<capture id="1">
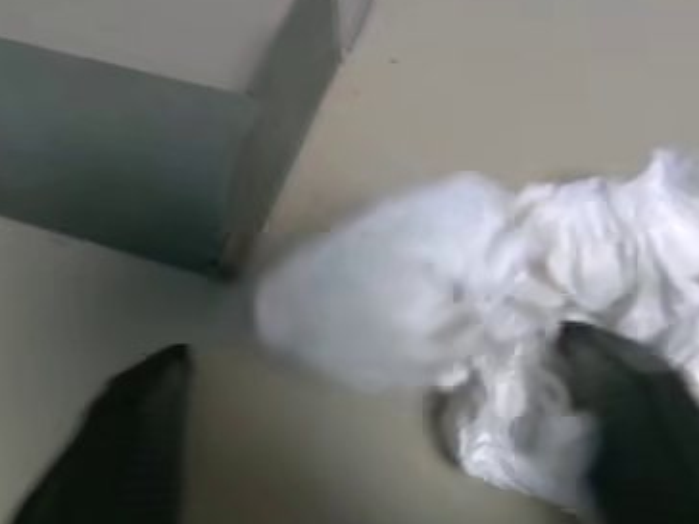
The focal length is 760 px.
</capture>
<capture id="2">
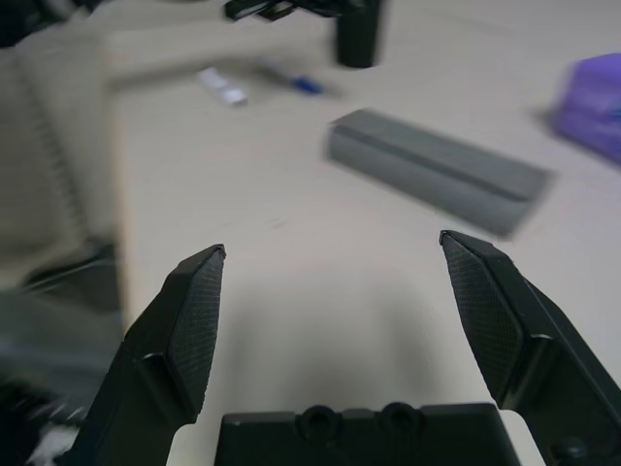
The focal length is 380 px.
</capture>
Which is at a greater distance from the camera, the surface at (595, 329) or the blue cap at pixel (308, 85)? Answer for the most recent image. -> The blue cap at pixel (308, 85)
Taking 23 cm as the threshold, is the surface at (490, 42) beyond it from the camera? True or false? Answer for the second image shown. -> True
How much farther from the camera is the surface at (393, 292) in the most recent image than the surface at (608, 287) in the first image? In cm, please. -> 9.5 cm
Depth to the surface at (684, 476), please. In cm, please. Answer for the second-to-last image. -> 9.0 cm
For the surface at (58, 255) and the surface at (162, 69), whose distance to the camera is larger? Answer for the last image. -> The surface at (58, 255)
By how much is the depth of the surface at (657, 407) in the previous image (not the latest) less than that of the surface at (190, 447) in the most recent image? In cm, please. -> 6.7 cm
